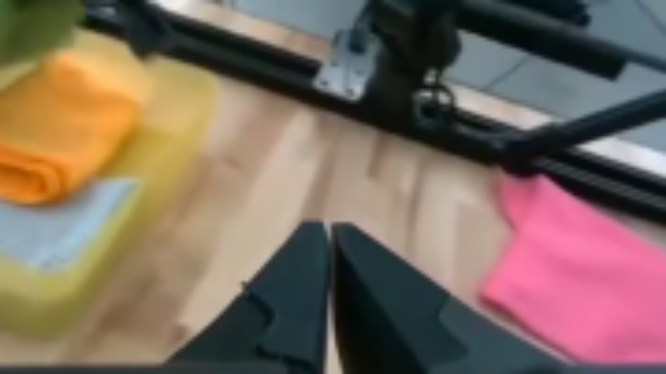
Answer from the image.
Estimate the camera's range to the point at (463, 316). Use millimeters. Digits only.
72
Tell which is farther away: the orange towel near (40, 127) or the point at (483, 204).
point at (483, 204)
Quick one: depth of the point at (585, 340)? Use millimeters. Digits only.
450
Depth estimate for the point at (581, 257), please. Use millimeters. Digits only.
527
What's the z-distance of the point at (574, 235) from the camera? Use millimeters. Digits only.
549
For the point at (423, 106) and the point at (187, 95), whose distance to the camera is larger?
point at (423, 106)
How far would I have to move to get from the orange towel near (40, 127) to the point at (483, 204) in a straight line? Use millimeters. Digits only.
397
